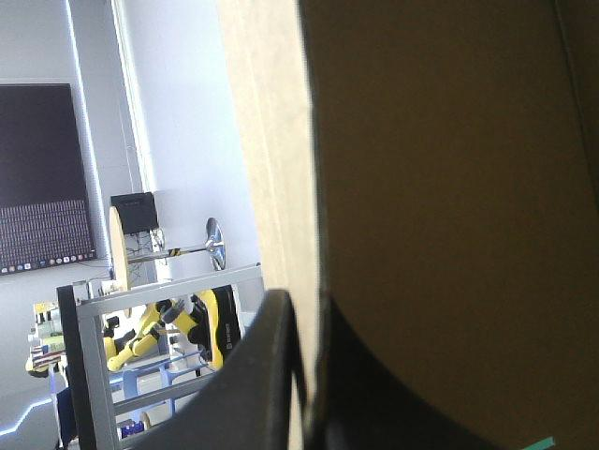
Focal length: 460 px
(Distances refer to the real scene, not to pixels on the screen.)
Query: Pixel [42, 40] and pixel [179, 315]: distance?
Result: about 2.40 meters
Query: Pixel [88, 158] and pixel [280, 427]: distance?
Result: about 3.97 meters
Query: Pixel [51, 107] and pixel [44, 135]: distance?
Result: about 0.23 meters
